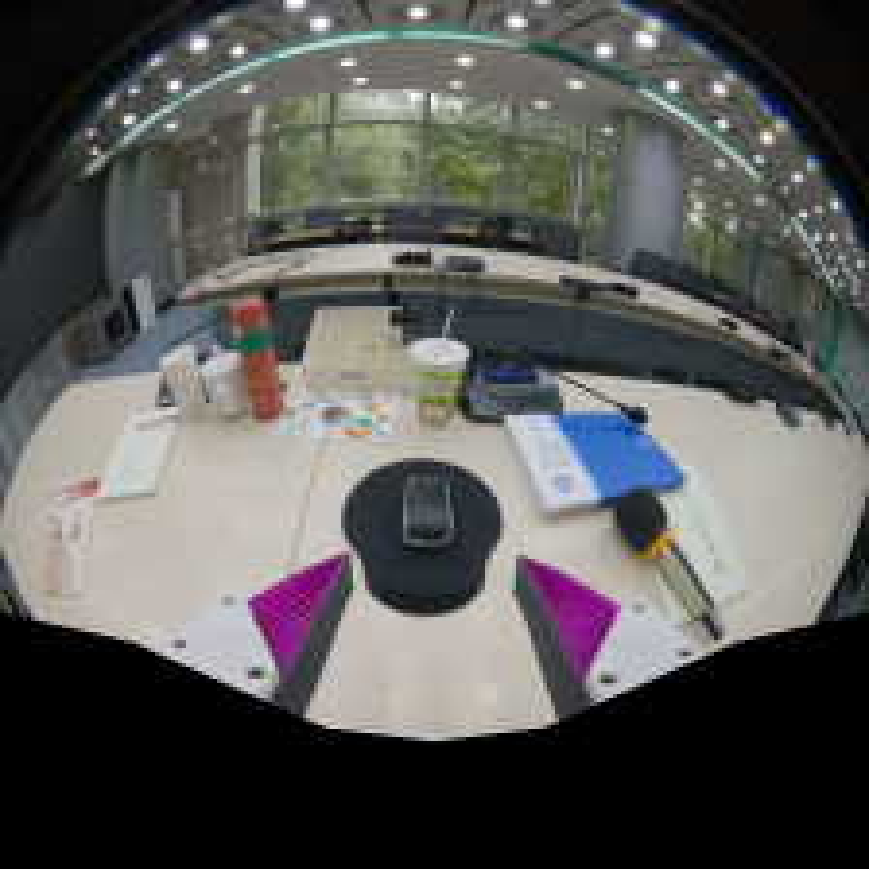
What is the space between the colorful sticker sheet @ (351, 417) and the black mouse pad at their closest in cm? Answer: 7.2 cm.
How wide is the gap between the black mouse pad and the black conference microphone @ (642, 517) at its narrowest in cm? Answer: 14.7 cm.
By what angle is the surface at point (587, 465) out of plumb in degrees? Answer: 86 degrees.
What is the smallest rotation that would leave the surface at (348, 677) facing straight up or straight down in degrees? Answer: 0 degrees.
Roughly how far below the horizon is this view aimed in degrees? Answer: 40 degrees.
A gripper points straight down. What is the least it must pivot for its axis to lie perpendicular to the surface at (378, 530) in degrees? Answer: 2 degrees.
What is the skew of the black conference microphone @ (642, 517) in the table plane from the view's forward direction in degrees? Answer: 41 degrees.
